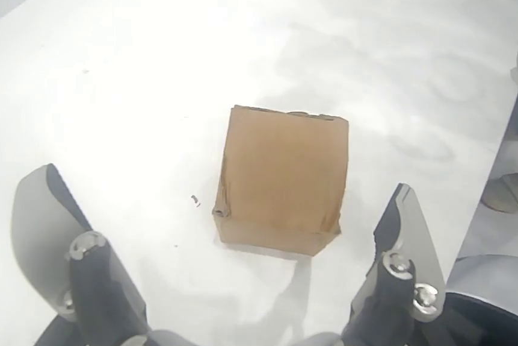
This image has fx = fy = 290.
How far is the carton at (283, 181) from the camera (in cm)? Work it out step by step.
Physical span: about 7.4 cm
Edge pixels: (220, 173), (344, 189)
Span in the image = sqrt((344 - 220)^2 + (189 - 173)^2) = 125 px
Depth = focal length * physical span / span in the image = 290 * 7.4 / 125 = 17.2 cm
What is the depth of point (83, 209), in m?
0.27
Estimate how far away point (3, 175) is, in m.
0.28
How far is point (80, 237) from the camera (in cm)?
8.2
